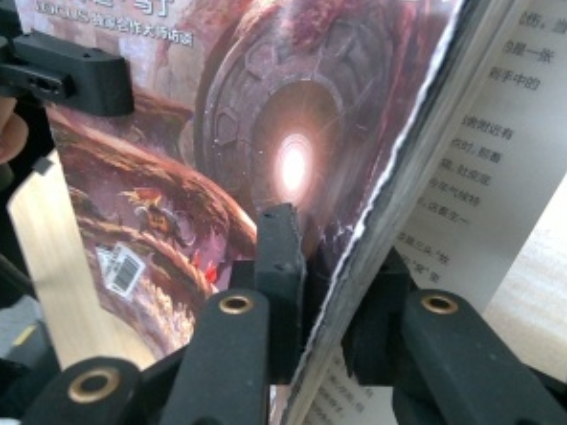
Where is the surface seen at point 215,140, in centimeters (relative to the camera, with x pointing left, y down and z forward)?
(2.2, -2.3, 13.5)

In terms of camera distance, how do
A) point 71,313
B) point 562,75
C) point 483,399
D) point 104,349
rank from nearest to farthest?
point 483,399 < point 562,75 < point 104,349 < point 71,313

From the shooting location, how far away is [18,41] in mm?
144

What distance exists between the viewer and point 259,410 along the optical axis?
0.049 meters

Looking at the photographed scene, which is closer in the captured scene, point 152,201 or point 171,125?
point 171,125

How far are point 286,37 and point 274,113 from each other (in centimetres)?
1.9

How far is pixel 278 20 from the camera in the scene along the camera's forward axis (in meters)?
0.092

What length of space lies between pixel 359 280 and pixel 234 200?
2.94 inches

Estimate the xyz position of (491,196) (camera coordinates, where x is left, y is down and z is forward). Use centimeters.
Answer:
(-4.4, -0.3, 8.9)

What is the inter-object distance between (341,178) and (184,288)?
0.123 metres

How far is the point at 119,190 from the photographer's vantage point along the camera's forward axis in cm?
18.5

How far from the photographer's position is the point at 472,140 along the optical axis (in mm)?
90

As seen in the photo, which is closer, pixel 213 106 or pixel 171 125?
pixel 213 106

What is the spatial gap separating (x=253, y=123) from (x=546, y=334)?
5.18 inches

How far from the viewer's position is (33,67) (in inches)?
5.80

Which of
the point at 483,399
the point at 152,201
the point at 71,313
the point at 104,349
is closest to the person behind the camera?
the point at 483,399

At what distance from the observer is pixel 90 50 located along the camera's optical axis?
14.5cm

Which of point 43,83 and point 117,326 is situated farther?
point 117,326

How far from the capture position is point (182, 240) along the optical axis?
178 mm

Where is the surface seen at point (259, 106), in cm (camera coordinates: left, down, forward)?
(0.6, -2.8, 10.8)

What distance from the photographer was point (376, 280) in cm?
7.8

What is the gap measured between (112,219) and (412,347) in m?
0.170

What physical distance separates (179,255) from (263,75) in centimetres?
10.7
